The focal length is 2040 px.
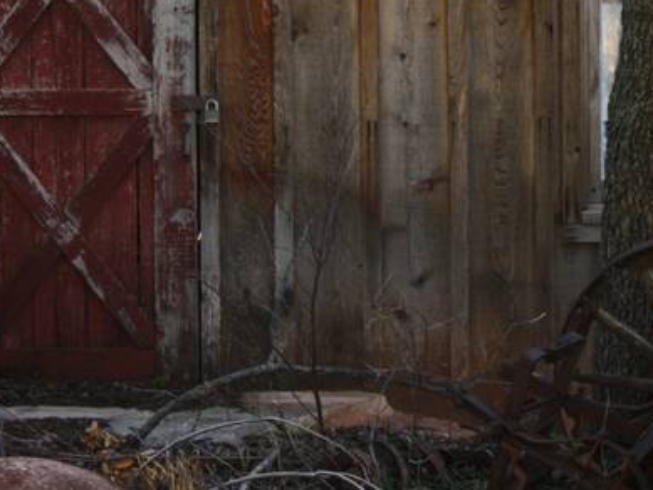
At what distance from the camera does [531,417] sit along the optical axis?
7950mm

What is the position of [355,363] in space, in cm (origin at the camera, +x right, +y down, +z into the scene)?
(13, 53, 917)

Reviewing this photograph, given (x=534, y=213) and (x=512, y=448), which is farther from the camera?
(x=534, y=213)

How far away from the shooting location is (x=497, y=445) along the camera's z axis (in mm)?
6961

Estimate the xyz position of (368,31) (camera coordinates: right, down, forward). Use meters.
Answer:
(0.19, -0.96, 9.12)

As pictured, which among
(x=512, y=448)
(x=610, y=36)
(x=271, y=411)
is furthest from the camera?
(x=610, y=36)

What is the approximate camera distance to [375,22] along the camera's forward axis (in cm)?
911

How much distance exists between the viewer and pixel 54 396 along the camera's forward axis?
9152 millimetres

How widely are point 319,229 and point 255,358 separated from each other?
2.11 ft

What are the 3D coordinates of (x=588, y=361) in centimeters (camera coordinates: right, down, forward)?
(104, 47, 812)

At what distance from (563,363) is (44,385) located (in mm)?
3037

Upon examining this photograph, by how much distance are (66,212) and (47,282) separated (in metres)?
0.33

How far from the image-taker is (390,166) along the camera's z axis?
360 inches

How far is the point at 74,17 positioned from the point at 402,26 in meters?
1.47

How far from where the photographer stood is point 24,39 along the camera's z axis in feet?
30.5

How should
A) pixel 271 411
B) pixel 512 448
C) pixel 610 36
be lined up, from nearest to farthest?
pixel 512 448
pixel 271 411
pixel 610 36

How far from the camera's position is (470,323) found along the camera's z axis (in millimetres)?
9146

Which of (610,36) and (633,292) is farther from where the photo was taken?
(610,36)

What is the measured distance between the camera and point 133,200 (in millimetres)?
9288

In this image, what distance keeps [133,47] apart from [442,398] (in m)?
2.21

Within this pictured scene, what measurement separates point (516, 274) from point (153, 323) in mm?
1640

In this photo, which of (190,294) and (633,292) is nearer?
(633,292)

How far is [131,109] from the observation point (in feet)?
30.3
